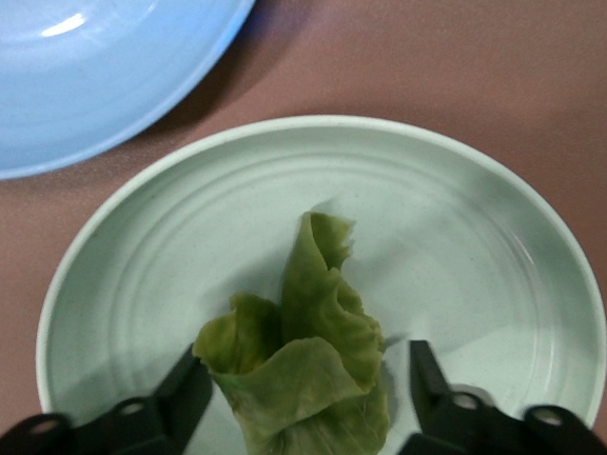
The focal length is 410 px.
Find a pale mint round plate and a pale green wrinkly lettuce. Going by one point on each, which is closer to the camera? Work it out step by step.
Pale mint round plate: pixel (465, 264), depth: about 14.8 cm
Pale green wrinkly lettuce: pixel (294, 366), depth: about 12.6 cm
Comparison: 12.6 < 14.8
Answer: pale green wrinkly lettuce
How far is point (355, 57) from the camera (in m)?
0.136
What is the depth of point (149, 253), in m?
0.143
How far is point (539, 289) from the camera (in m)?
0.143
